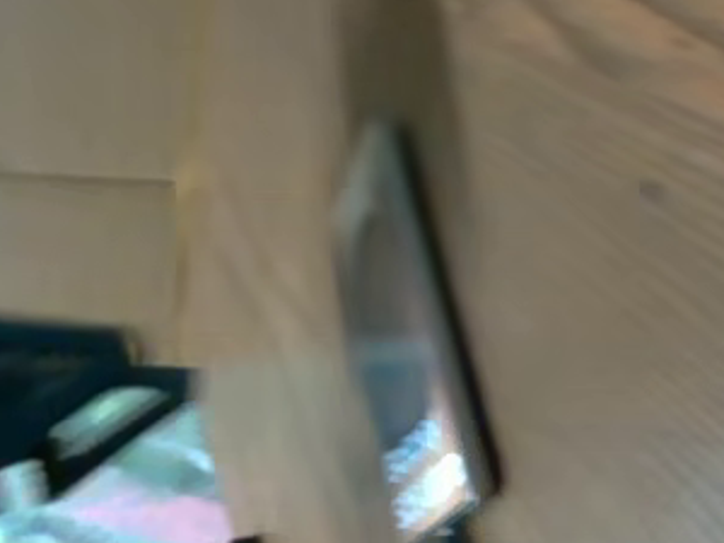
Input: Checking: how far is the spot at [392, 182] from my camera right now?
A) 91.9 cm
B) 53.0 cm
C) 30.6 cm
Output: C
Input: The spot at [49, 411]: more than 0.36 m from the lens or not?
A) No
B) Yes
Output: A
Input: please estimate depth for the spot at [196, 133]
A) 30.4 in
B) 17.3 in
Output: A
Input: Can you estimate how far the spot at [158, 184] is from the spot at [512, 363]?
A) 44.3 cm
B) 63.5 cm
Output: B
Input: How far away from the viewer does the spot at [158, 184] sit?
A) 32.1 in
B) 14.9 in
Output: A
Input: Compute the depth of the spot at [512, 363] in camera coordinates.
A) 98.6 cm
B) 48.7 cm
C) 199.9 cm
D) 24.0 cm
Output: D
